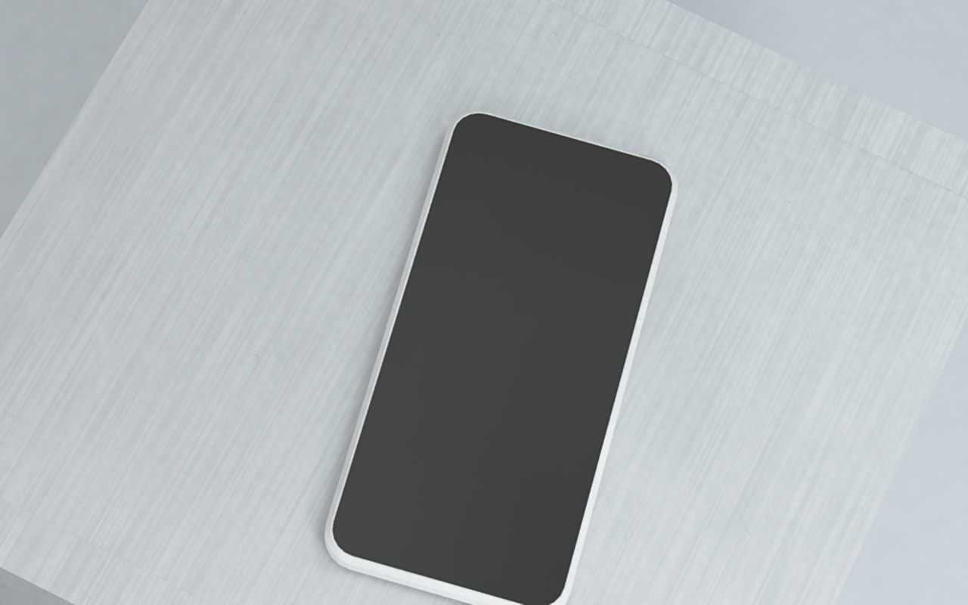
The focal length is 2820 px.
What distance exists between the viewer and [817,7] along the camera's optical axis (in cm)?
126.5

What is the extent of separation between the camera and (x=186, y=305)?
0.840 metres

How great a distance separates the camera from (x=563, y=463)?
0.821 metres

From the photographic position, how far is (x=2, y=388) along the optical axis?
2.707ft

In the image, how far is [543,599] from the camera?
0.805 metres

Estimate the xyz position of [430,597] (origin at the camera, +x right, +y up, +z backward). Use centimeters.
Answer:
(-1.5, -8.5, -81.1)

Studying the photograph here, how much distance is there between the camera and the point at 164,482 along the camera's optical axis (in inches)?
32.21

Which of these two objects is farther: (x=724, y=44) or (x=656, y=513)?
(x=724, y=44)

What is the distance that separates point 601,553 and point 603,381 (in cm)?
5.1

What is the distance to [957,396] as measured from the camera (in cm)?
119.9

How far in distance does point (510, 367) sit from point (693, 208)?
8.1 cm

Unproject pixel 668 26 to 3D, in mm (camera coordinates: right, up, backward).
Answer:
(58, 87, -888)

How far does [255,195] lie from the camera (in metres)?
0.855

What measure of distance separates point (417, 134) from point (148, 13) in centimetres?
9.2

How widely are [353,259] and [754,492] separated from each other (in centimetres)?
13.9
